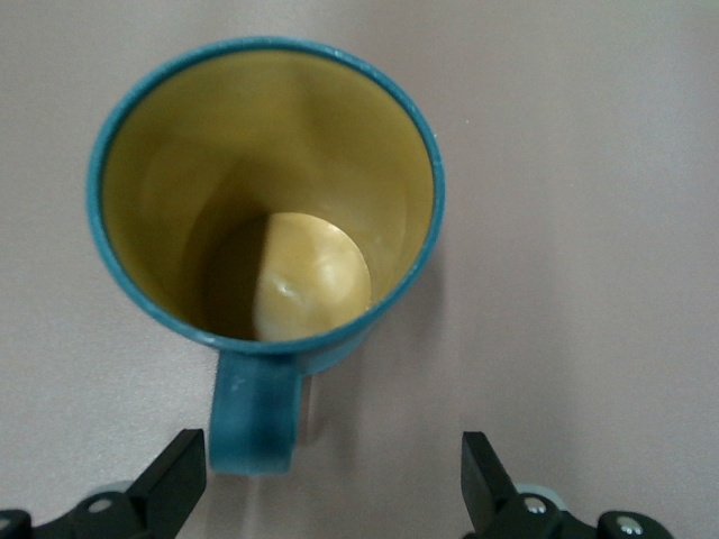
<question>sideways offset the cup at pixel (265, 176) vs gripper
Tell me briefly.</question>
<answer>2.6 centimeters to the left.</answer>
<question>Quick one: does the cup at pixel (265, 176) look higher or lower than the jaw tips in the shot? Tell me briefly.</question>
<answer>The cup at pixel (265, 176) is higher in the shot.</answer>
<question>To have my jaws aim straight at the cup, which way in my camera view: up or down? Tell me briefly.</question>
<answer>Direction: up.</answer>
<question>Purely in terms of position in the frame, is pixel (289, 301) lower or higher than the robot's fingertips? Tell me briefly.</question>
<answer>Pixel (289, 301) is higher in the frame.</answer>
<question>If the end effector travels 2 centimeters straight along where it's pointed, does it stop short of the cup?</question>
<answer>No</answer>
